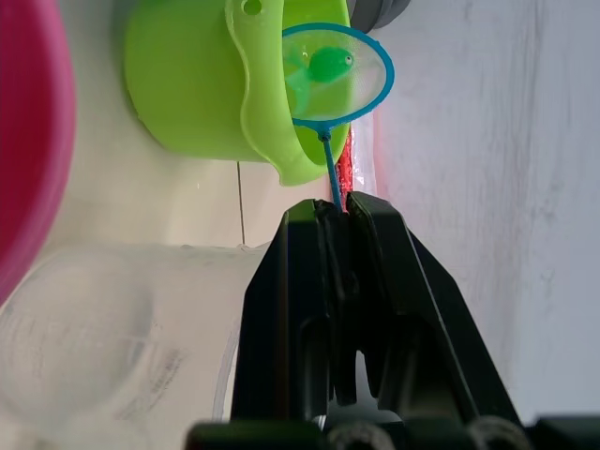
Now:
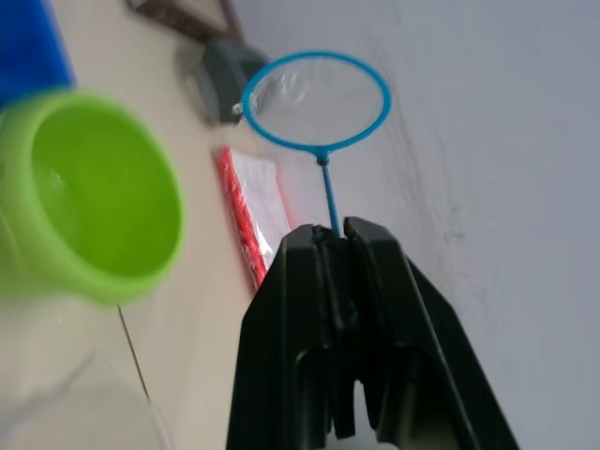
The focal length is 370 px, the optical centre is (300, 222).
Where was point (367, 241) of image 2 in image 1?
on the gripper
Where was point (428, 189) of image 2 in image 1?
[518, 178]
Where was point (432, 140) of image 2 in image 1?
[540, 127]
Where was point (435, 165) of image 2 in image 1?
[534, 154]
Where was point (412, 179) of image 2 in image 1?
[504, 164]
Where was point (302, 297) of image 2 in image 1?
on the gripper
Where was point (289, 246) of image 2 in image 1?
on the gripper
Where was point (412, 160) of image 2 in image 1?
[511, 144]
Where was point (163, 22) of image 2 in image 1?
out of view
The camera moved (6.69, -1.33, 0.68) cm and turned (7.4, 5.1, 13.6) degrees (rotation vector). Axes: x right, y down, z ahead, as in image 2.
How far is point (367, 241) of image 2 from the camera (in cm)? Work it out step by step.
Same point in image 1: it moves with the camera, so can't triangulate
Estimated depth ≈ 7.2 cm
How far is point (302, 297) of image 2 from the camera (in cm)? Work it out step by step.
Same point in image 1: it moves with the camera, so can't triangulate
Estimated depth ≈ 6.3 cm
